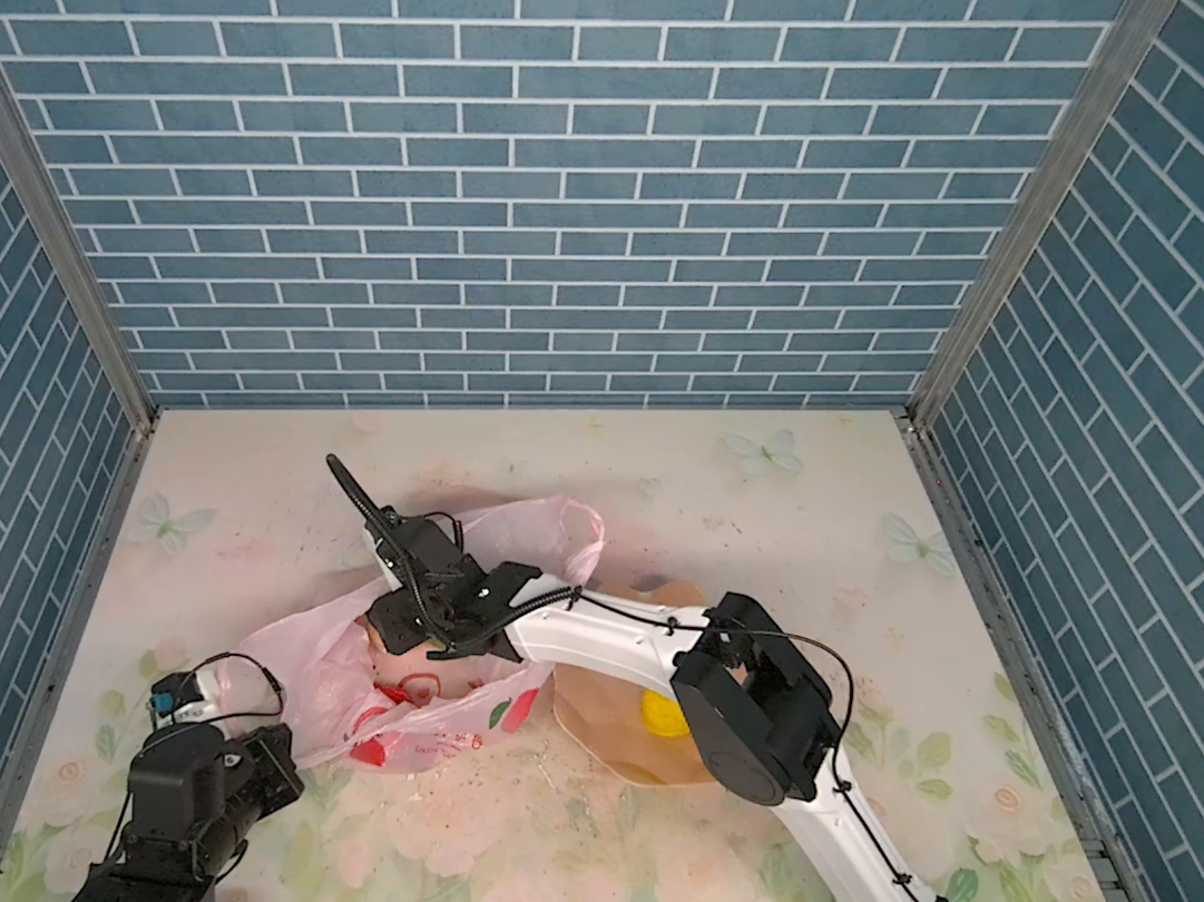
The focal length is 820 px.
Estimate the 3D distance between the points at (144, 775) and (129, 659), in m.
0.443
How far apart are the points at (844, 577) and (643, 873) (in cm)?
46.2
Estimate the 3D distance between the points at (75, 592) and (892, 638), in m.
1.047
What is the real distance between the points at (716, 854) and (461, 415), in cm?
70.0
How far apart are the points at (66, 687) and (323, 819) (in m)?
0.353
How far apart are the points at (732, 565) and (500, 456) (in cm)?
35.3
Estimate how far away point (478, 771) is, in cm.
88.6
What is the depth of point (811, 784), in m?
0.586
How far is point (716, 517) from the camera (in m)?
1.112
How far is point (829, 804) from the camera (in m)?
0.596
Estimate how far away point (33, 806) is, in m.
0.868
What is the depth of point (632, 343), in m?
1.174
